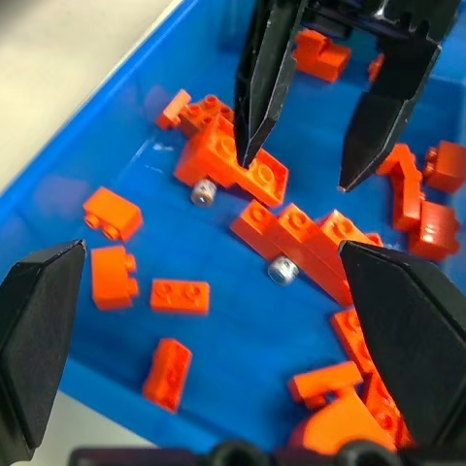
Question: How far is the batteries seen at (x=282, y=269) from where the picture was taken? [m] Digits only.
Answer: 0.201

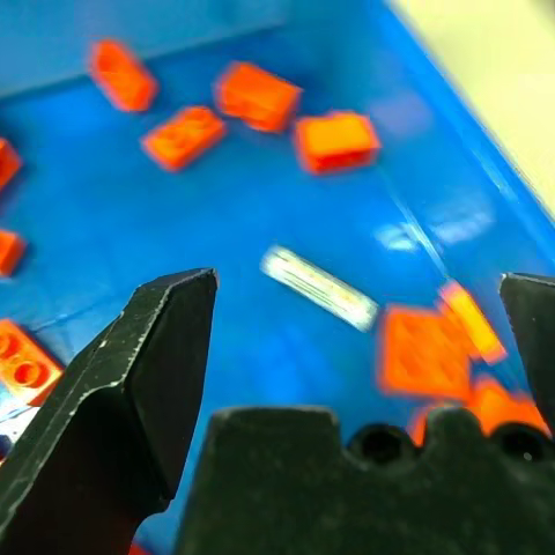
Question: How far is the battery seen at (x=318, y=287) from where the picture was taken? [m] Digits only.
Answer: 0.187

